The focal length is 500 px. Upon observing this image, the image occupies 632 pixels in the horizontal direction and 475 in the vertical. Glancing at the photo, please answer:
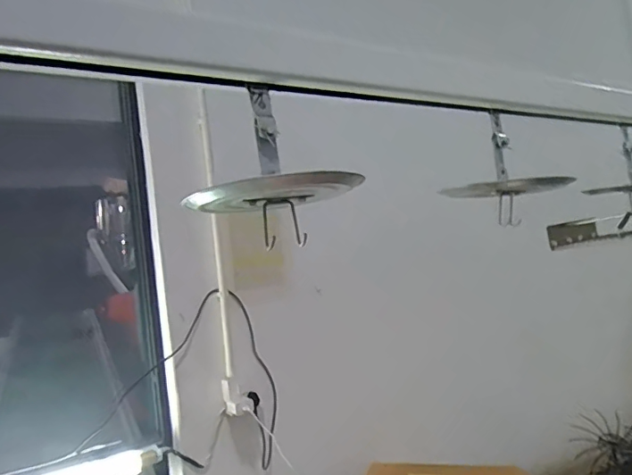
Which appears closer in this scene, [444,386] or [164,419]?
[164,419]

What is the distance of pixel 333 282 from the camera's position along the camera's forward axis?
127.6 centimetres

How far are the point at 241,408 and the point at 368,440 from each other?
0.41 m

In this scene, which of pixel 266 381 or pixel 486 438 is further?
pixel 486 438

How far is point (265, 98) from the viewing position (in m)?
0.61

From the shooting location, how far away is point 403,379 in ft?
4.56

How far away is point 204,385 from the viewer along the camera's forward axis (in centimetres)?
117.9

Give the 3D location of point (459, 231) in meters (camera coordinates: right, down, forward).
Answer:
(0.378, -0.015, 1.327)

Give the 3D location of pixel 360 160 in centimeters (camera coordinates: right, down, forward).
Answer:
(9.9, -17.3, 112.9)

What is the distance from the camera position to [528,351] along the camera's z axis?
142.2cm

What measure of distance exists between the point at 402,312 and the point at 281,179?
36.11 inches

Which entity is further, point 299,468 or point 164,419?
point 299,468

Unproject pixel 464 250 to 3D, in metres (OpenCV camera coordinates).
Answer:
(0.397, 0.035, 1.343)

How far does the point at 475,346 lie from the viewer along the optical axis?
4.642 feet

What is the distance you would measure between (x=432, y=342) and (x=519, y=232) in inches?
14.88

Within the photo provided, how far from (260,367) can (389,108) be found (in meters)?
0.69

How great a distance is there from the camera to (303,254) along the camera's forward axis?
1223 mm

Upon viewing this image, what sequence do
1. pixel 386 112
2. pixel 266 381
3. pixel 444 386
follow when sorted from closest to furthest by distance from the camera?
pixel 386 112, pixel 266 381, pixel 444 386

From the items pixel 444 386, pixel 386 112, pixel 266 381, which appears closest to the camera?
pixel 386 112

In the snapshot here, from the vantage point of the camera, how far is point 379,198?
1.23 meters

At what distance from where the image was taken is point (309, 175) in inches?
20.68

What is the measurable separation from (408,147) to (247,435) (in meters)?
0.78

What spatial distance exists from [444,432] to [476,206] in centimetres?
64.8
